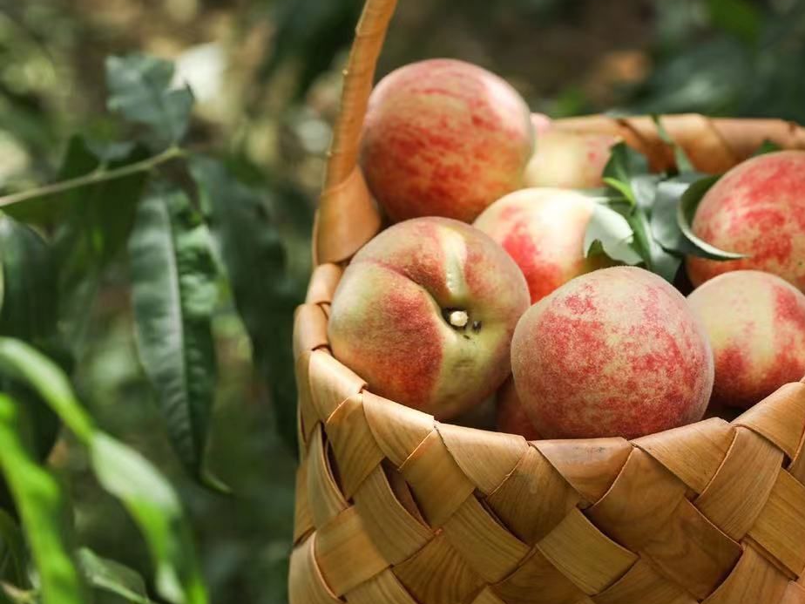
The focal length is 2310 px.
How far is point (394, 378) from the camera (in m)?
0.804
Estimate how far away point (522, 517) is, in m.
0.739
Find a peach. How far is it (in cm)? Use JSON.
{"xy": [429, 315], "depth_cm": 80.0}
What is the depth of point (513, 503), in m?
0.738
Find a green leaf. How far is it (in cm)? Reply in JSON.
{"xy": [178, 315], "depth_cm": 86.2}
